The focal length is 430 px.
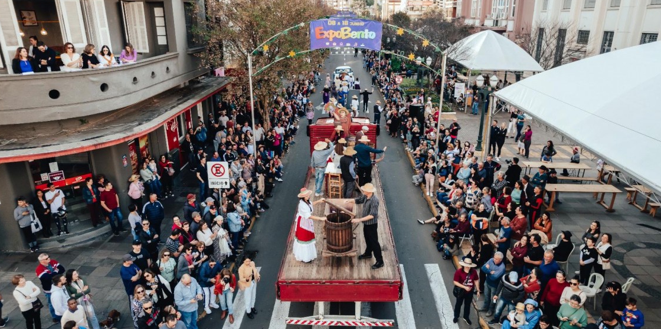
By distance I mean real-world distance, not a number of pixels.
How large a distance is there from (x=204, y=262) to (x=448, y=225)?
264 inches

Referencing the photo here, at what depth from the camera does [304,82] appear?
31241 millimetres

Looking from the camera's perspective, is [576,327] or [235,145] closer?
[576,327]

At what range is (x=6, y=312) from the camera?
970cm

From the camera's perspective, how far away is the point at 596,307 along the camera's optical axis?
9543 millimetres

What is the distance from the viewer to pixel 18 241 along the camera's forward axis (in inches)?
475

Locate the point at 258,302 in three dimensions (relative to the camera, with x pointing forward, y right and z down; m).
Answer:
(10.08, -1.71, 3.26)

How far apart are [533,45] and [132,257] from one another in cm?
3413

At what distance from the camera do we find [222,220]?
35.5 feet

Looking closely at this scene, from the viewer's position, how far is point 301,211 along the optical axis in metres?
8.60

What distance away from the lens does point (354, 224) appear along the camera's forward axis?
9893mm

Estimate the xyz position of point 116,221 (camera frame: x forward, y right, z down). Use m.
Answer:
(13.32, -6.69, 1.78)

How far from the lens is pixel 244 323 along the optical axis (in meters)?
9.30

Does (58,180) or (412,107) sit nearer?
(58,180)

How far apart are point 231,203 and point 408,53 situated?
35141 mm

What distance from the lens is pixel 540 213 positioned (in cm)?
1418

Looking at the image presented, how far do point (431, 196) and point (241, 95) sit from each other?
10.8m

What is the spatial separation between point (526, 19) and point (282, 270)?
4353cm

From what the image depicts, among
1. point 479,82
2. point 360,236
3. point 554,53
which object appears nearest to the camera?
point 360,236

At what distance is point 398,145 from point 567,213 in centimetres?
925

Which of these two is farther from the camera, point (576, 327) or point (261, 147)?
point (261, 147)

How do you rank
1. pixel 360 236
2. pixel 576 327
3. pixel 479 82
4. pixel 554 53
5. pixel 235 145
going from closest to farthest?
pixel 576 327 → pixel 360 236 → pixel 235 145 → pixel 479 82 → pixel 554 53

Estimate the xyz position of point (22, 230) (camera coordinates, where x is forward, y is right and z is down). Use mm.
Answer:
(11980, -8657, 1867)
